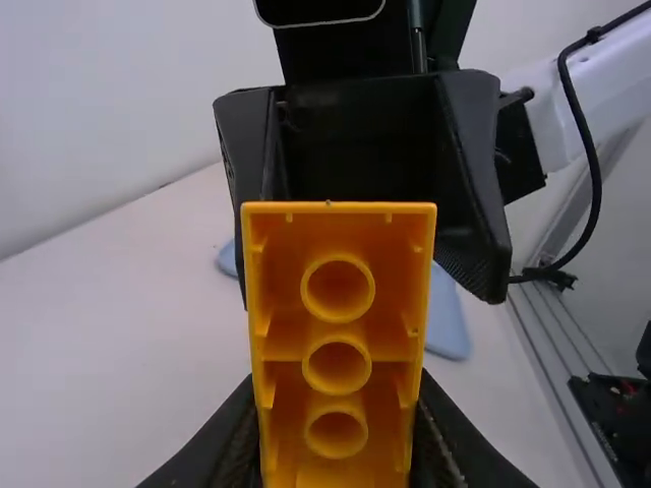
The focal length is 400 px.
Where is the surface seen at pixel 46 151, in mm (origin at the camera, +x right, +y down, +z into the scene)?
(-330, -110, 450)

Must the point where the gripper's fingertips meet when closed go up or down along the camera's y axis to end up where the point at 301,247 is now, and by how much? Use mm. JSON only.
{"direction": "up", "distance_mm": 35}

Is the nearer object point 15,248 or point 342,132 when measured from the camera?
point 342,132

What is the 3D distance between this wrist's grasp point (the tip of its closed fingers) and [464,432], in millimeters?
38

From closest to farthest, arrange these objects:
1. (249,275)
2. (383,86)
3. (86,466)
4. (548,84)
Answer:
(249,275)
(383,86)
(548,84)
(86,466)

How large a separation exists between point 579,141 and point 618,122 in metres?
0.025

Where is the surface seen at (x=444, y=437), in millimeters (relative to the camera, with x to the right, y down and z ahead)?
(17, 30, 62)

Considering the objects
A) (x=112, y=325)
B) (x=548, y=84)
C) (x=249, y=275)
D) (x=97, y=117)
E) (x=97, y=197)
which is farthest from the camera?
(x=97, y=197)

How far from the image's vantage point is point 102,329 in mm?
388

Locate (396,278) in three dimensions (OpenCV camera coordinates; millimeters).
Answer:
(12, 6, 75)

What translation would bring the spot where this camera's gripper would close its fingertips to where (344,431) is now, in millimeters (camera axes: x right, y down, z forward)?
(2, 3, -13)

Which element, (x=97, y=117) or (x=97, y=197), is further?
(x=97, y=197)

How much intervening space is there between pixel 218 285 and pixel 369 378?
46.4 centimetres

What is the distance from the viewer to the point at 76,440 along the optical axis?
0.291m

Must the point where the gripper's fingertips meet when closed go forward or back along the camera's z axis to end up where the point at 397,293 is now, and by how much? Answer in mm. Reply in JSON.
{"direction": "back", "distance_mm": 18}

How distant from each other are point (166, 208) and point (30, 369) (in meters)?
0.360

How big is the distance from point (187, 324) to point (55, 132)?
0.270m

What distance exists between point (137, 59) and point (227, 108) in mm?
524

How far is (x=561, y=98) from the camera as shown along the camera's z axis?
221mm

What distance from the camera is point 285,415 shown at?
0.081 metres

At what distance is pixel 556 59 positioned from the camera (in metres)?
0.233

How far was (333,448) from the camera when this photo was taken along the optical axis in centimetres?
8.0

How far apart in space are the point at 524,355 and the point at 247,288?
2.114ft

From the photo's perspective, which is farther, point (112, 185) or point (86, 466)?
point (112, 185)

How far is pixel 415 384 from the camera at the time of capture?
76 millimetres

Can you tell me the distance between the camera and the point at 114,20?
0.476m

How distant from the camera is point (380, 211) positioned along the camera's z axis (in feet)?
0.228
